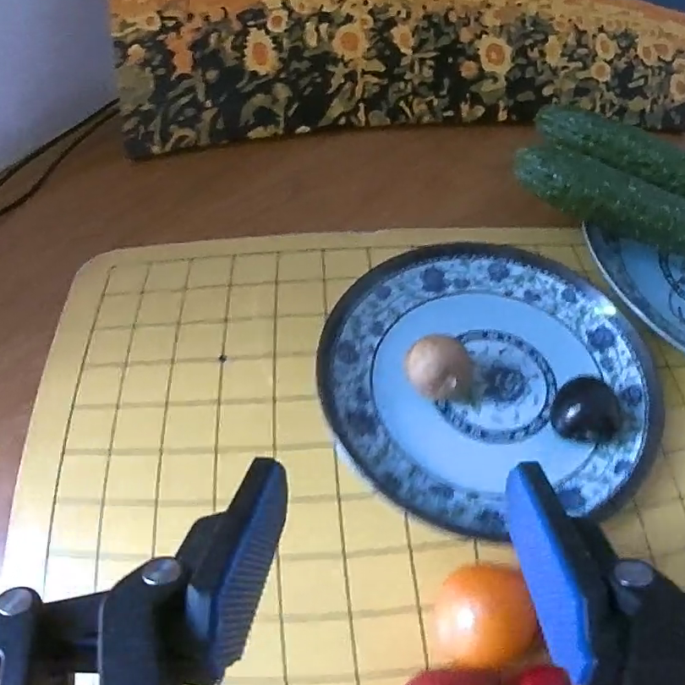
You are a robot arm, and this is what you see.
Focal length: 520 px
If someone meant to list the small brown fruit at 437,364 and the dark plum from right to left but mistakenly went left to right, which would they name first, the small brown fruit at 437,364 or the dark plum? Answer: the small brown fruit
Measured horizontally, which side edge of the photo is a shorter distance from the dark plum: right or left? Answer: right
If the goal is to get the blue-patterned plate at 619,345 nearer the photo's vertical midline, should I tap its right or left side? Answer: right
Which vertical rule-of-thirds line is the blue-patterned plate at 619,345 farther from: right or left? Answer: left
